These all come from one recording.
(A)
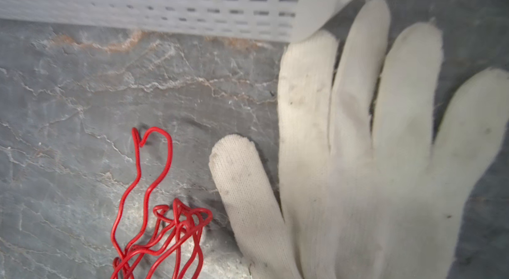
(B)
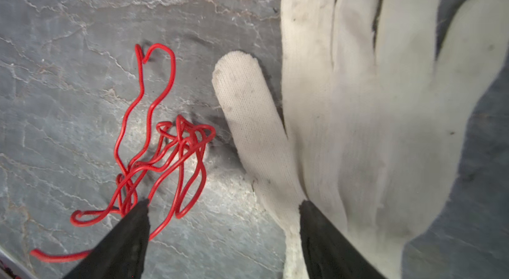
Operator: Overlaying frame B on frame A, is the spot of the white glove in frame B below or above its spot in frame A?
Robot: above
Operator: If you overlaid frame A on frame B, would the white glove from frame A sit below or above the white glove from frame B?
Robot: below
